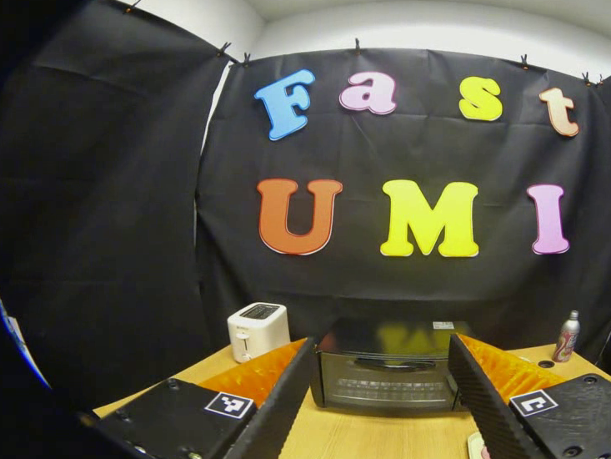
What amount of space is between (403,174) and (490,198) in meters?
0.319

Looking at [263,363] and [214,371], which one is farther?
[214,371]

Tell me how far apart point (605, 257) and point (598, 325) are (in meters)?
0.297

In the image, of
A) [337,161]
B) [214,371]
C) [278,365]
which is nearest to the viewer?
[278,365]

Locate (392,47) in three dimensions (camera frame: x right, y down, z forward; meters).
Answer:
(0.316, -0.950, 0.911)

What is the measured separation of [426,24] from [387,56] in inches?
16.23

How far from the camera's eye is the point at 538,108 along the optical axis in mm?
649

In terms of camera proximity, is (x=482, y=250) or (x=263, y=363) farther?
(x=482, y=250)

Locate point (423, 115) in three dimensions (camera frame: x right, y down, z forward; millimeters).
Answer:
(412, -489, 836)

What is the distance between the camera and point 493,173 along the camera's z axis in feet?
2.401

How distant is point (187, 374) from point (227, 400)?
0.634 m

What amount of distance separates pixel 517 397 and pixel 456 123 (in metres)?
1.020

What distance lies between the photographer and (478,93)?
0.775 meters

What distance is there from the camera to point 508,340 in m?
0.638

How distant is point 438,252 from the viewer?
0.754m

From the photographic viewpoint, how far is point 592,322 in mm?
457

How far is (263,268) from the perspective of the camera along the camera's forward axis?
36.54 inches

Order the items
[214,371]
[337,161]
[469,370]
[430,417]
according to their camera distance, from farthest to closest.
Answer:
[337,161] → [214,371] → [430,417] → [469,370]

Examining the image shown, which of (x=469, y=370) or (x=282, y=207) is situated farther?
(x=282, y=207)

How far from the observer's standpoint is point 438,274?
0.744 meters

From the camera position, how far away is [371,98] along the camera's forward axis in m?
0.903

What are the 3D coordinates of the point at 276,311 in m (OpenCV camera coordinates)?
(-0.090, 0.251, 0.701)

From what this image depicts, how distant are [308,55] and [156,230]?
3.406 ft
